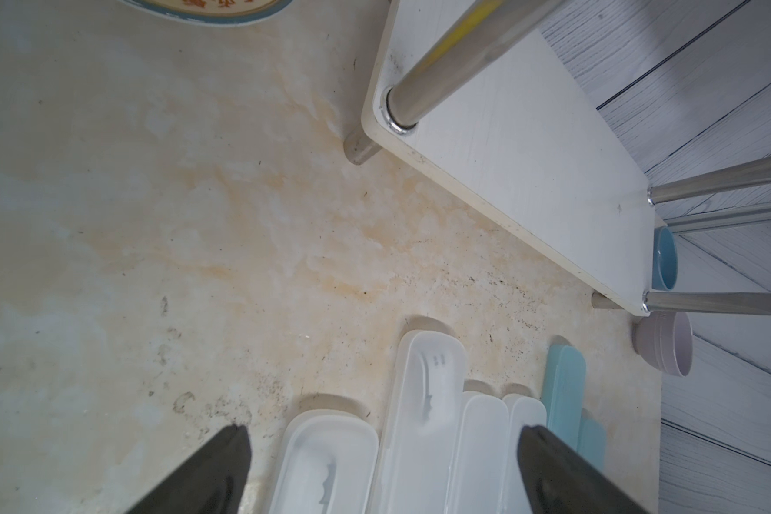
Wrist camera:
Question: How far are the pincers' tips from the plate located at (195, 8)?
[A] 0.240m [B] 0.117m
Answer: A

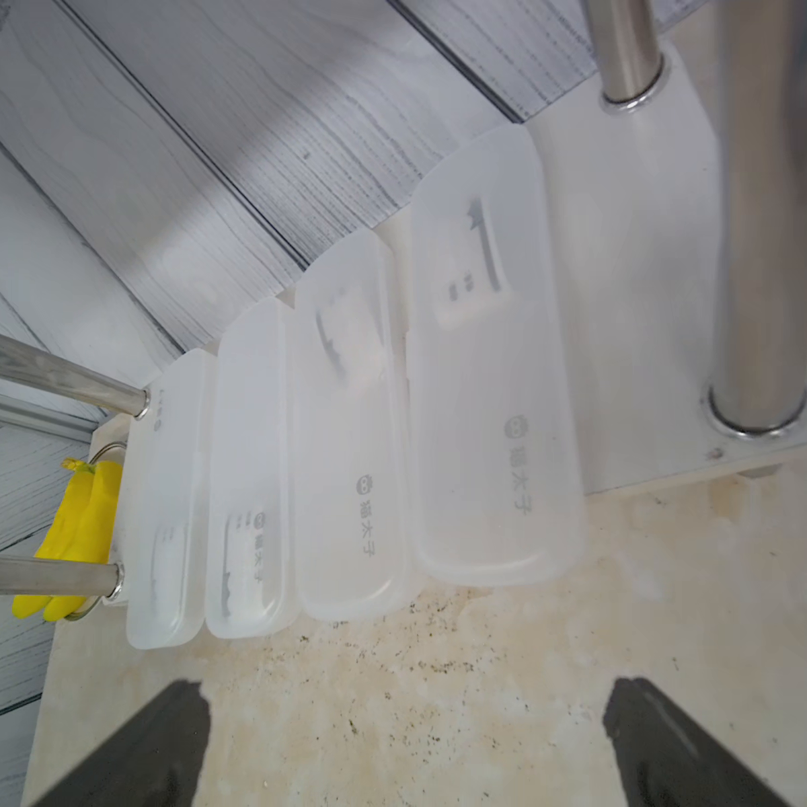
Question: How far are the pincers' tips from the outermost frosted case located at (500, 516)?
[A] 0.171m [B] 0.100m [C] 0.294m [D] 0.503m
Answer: B

